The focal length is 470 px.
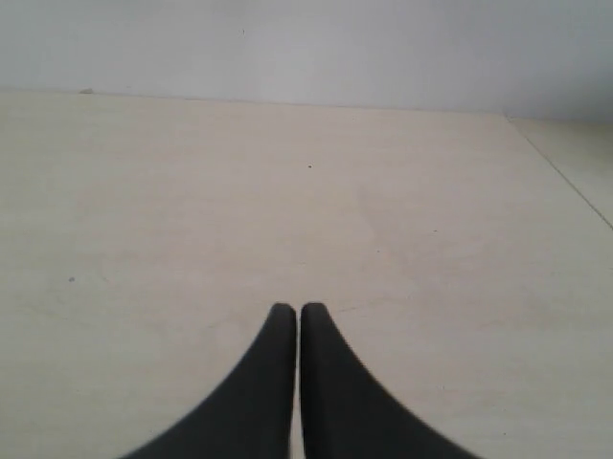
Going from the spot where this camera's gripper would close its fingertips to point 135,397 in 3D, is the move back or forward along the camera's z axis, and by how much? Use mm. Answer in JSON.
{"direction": "forward", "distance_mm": 150}

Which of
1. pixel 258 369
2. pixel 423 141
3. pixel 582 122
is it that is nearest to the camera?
pixel 258 369

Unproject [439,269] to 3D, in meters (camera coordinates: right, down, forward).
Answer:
(0.108, 0.047, 0.381)

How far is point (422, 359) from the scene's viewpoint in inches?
12.10

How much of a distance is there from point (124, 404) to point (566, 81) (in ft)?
2.155

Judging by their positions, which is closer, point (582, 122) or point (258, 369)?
point (258, 369)

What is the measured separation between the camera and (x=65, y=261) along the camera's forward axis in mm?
356

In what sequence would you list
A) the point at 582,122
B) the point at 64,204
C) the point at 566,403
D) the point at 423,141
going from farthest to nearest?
1. the point at 582,122
2. the point at 423,141
3. the point at 64,204
4. the point at 566,403

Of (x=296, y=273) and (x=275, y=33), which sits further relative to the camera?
(x=275, y=33)

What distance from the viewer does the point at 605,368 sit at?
314 millimetres

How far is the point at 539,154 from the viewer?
572 millimetres

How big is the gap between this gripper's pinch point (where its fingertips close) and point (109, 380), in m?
0.205

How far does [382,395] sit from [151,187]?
15.91 inches

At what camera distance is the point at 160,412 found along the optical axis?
0.865 ft

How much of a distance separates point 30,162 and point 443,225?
40.2cm

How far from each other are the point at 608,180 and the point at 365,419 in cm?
57.1

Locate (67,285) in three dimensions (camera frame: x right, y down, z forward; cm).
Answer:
(-16.8, 5.3, 33.6)

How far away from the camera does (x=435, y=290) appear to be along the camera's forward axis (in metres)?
0.361

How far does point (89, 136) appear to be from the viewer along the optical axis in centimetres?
51.8

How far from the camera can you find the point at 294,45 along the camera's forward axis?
591 millimetres

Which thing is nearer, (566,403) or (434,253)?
(566,403)

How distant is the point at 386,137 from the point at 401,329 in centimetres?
30.6

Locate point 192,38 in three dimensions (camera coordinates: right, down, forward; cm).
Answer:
(-13.7, -20.9, 57.7)

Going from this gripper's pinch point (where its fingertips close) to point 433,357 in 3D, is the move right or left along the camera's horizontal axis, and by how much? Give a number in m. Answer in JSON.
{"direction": "right", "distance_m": 0.084}

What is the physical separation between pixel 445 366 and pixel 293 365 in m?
0.244

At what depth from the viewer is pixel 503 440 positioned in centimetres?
26.6

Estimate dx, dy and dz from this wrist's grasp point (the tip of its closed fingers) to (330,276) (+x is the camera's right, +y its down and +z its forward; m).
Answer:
(0.020, 0.019, 0.244)
